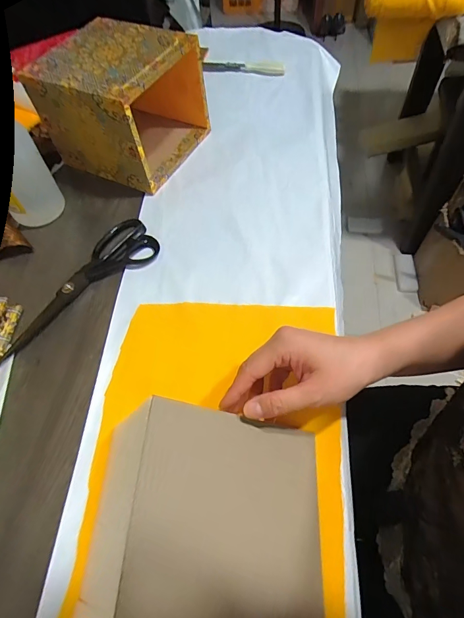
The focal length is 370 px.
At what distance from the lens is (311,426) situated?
366 millimetres

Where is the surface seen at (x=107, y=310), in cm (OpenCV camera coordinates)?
(-15.3, 0.2, 45.7)

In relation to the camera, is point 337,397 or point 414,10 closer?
point 337,397

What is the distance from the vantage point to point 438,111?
4.237ft

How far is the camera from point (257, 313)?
0.436 meters

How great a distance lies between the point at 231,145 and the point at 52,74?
271 mm

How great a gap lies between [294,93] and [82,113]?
0.391m

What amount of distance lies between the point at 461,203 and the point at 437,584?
1.093m

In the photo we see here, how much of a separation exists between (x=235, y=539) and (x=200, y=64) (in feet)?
1.938

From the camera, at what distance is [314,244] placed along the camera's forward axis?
0.486 m

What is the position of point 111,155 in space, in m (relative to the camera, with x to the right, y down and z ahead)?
(-0.174, -0.221, 0.535)

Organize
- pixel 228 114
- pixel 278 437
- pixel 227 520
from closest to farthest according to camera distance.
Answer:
pixel 227 520 → pixel 278 437 → pixel 228 114

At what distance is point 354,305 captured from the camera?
1264 mm

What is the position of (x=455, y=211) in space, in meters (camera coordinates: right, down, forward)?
(0.666, -0.292, 1.108)

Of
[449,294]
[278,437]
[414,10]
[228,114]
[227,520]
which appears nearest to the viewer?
[227,520]

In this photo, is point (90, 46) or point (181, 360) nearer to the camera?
point (181, 360)

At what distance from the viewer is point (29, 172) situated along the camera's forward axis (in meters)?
0.502

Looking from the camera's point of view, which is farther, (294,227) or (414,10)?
(414,10)

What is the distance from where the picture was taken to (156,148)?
0.580 meters

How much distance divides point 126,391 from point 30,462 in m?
0.111

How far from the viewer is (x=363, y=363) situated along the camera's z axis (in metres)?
0.320

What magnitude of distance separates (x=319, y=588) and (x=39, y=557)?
243mm

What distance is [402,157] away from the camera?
144.1cm
